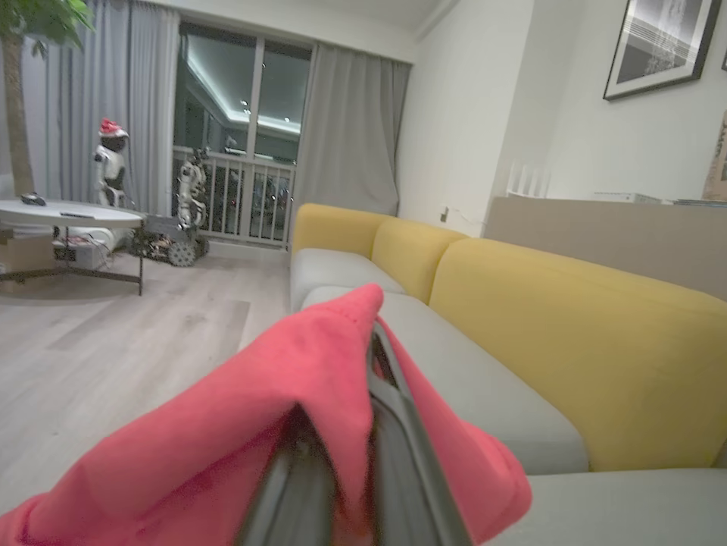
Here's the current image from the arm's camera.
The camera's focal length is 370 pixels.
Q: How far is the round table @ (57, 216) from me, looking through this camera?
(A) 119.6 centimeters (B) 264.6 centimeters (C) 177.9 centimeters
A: C
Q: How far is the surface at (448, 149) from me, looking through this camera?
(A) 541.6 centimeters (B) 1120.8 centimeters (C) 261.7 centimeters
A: C
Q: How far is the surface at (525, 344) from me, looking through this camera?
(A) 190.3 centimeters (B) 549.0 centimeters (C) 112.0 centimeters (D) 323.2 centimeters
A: C
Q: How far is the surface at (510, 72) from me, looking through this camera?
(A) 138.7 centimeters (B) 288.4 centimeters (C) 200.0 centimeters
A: C
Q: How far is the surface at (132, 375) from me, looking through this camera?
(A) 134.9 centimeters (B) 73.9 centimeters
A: A
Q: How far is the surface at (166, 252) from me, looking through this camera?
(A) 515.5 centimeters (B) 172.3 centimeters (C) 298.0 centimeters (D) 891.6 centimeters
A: C
